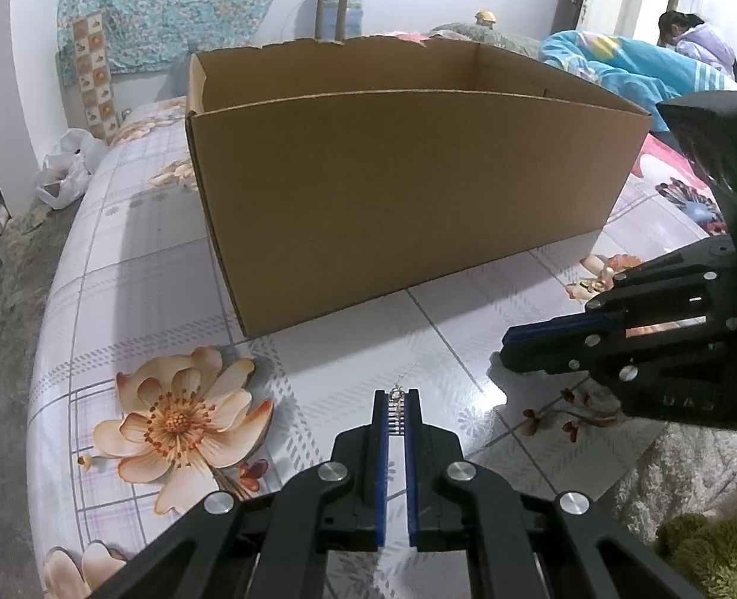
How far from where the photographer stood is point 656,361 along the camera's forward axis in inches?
3.82

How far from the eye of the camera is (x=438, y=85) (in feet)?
1.122

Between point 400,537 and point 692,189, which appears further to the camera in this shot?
point 692,189

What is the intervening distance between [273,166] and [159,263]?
14.1 cm

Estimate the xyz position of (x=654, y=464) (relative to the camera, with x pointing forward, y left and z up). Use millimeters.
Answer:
(200, -225, -130)

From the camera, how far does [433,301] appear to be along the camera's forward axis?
201 mm

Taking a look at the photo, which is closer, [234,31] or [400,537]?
[400,537]

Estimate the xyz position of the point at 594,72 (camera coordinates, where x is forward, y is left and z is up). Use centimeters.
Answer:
(56.6, -47.9, 50.7)

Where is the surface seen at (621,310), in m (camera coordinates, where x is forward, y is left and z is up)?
(0.140, -0.117, -0.004)

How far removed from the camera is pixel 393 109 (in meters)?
0.120

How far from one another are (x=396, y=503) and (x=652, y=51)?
40.21 inches

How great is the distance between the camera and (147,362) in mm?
161

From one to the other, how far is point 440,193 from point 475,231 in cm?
4.3

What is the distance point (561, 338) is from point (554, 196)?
0.107 m

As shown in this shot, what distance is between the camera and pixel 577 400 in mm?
158

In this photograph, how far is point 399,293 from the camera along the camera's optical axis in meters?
0.203

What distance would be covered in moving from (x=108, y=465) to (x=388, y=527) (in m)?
0.127

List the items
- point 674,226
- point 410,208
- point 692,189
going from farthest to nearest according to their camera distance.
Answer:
1. point 692,189
2. point 674,226
3. point 410,208

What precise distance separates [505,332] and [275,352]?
0.398ft

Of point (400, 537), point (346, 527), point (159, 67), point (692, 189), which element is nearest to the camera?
point (346, 527)

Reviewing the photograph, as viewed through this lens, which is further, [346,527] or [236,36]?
[236,36]

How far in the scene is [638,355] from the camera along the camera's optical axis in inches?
4.22

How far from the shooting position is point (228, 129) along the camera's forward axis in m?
0.103
